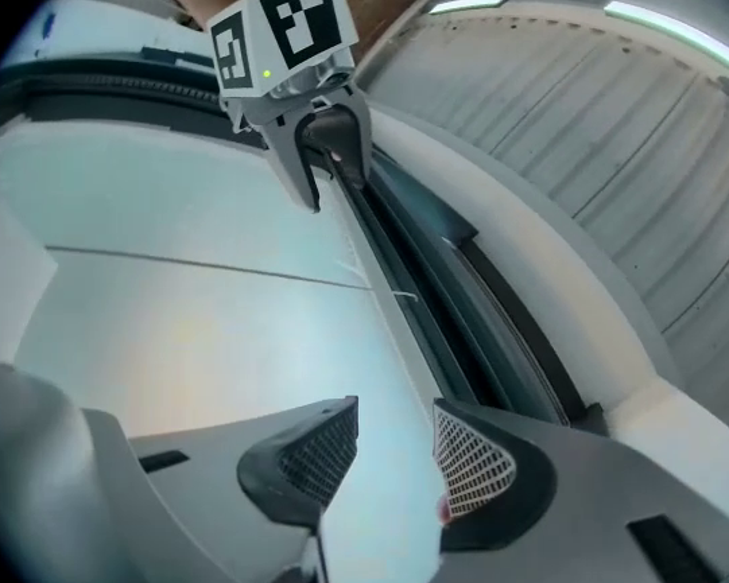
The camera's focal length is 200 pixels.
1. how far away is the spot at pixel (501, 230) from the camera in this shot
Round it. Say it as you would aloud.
Seventy-seven centimetres.
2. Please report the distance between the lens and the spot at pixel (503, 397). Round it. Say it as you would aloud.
Eleven centimetres.
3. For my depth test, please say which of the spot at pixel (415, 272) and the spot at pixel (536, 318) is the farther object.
The spot at pixel (536, 318).
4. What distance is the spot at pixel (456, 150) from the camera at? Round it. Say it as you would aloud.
One hundred seven centimetres.
